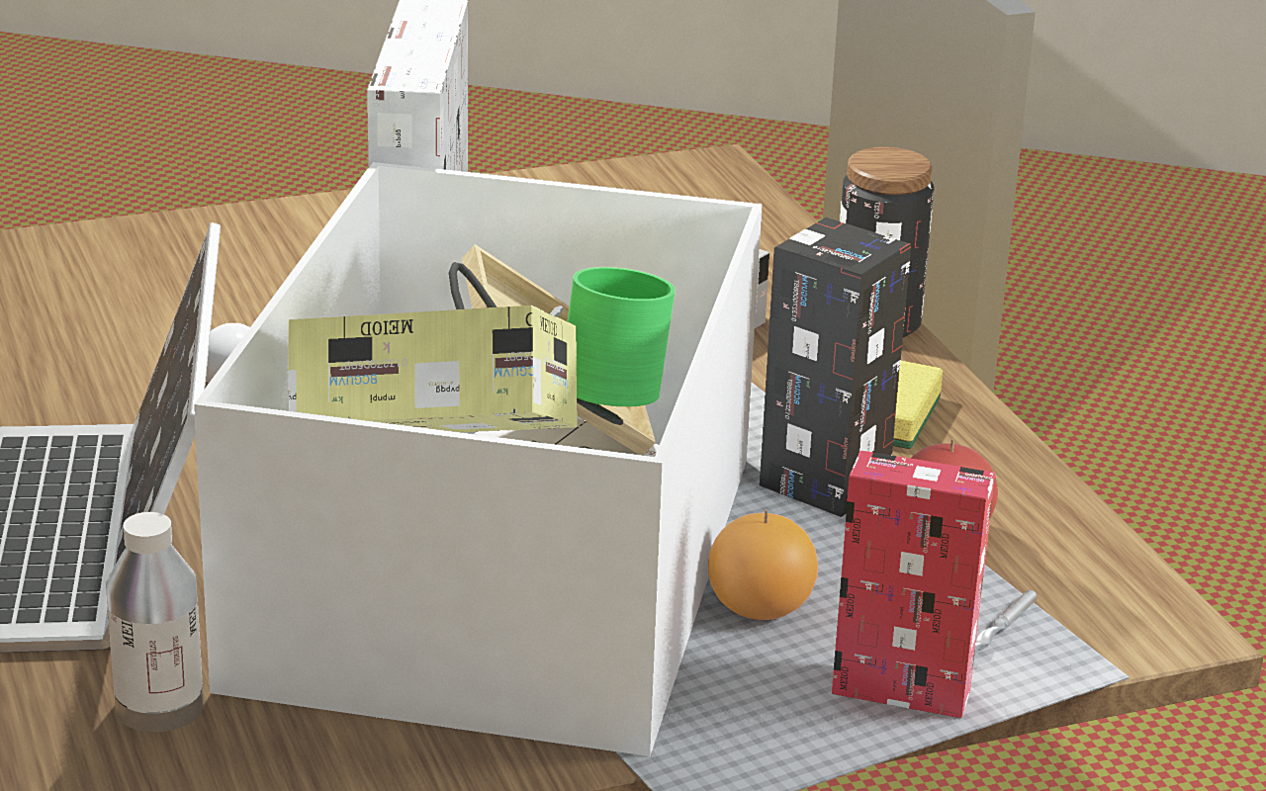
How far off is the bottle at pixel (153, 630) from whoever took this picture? Approx. 1.65 metres
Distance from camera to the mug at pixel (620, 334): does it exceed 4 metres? No
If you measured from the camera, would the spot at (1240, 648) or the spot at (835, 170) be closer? The spot at (1240, 648)
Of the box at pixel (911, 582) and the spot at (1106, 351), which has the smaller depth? The box at pixel (911, 582)
